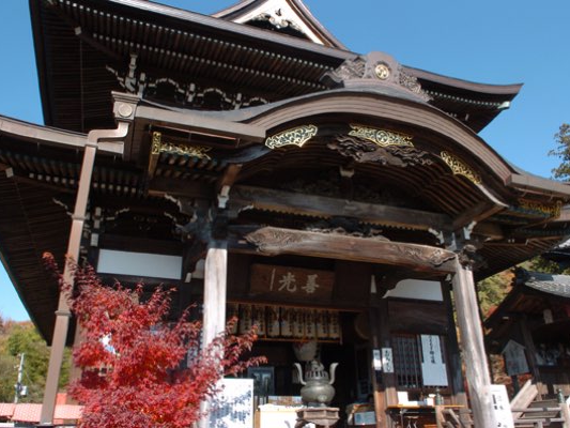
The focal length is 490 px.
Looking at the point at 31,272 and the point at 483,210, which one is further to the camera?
the point at 31,272

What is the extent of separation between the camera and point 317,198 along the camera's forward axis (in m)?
8.18

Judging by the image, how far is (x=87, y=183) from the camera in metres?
5.95

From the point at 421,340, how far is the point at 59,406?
716cm

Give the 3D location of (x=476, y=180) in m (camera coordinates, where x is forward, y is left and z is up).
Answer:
(8.12, -3.13, 0.55)

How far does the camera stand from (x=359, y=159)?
25.3 feet

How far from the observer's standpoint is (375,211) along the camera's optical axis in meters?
8.52

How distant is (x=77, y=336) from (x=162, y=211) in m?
2.44

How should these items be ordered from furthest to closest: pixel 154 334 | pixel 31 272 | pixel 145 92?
pixel 31 272, pixel 145 92, pixel 154 334

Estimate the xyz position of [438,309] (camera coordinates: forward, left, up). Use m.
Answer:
(11.03, -3.43, -2.13)

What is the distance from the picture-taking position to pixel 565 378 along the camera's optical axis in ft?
41.7

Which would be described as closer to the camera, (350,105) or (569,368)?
(350,105)

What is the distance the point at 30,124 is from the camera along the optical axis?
6.74 meters

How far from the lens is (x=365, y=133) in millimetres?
7654

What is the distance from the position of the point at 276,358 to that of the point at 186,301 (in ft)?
14.1

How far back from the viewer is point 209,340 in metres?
6.48

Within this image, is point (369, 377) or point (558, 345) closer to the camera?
point (369, 377)

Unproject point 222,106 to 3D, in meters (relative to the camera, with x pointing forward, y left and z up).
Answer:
(10.09, 1.27, 2.20)

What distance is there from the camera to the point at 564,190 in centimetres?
832

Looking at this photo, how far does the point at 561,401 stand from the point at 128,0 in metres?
11.3

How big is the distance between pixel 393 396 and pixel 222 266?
16.7 ft

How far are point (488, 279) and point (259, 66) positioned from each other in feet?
92.9

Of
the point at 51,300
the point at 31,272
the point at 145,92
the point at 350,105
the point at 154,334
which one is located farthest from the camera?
the point at 51,300
